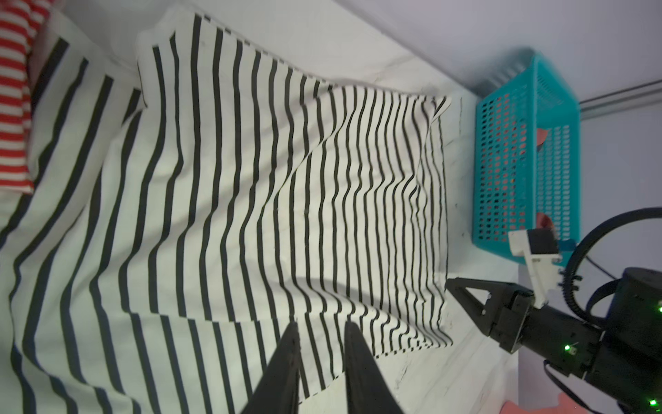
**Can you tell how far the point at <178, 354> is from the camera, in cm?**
20.2

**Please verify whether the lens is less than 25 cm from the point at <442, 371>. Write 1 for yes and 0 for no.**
0

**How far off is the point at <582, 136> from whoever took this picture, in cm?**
54.1

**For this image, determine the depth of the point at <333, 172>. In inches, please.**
11.5

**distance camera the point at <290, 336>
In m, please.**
0.085

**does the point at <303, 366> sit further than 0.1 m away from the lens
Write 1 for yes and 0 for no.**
1

